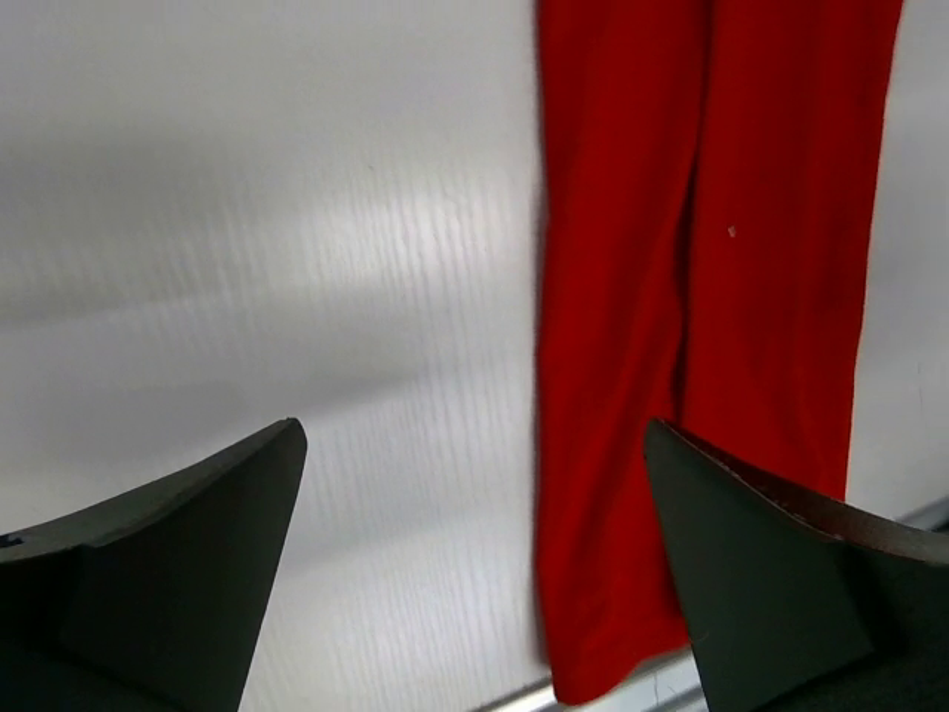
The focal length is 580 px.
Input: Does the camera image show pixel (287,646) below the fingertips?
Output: yes
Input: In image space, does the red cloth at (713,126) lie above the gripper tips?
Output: yes
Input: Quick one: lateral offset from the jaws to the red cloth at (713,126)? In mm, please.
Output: 95 right
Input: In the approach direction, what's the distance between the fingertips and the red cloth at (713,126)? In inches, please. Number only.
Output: 5.3
